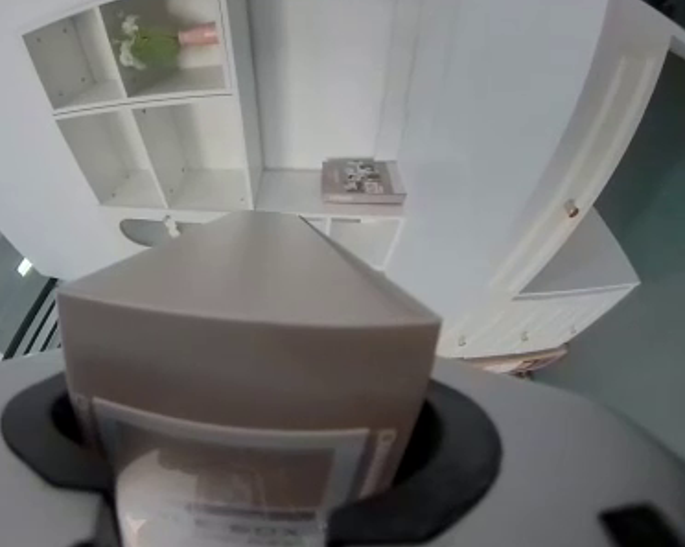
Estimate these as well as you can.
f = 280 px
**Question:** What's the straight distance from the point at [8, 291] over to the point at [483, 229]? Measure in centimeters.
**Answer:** 474.4

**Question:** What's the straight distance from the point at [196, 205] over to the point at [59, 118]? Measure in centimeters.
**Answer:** 57.3

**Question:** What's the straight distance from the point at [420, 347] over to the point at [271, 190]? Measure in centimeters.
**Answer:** 98.7

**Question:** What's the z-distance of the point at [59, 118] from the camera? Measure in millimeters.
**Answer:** 478

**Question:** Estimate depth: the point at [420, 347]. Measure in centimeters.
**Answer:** 6.3

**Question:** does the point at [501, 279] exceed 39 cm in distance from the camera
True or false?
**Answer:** true

